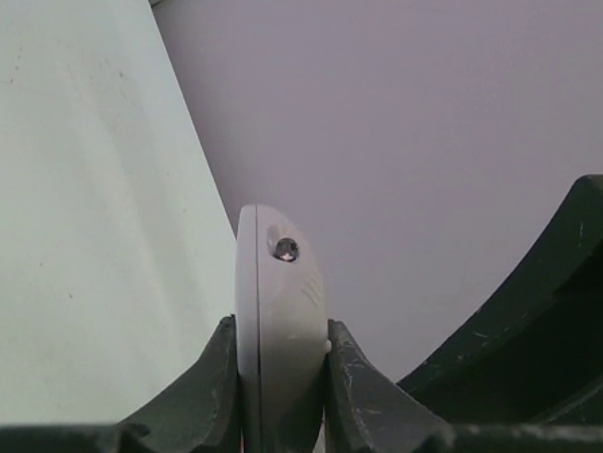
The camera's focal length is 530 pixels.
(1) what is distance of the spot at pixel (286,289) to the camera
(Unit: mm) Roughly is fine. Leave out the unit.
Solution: 104
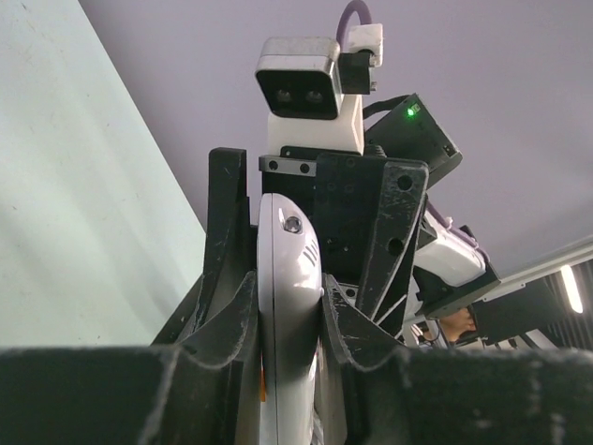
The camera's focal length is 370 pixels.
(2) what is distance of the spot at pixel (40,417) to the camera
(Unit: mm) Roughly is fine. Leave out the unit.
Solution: 30
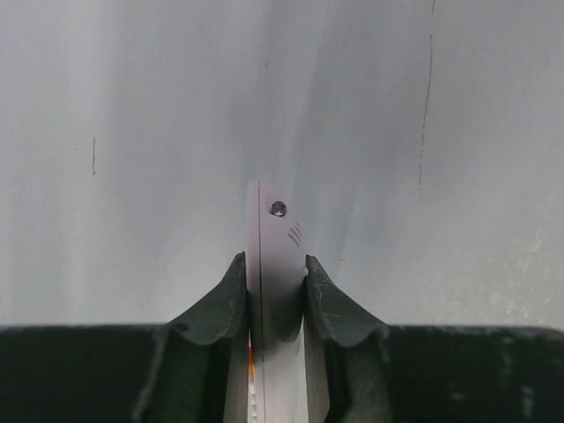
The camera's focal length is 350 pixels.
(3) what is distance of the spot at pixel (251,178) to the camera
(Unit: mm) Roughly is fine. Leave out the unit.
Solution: 184
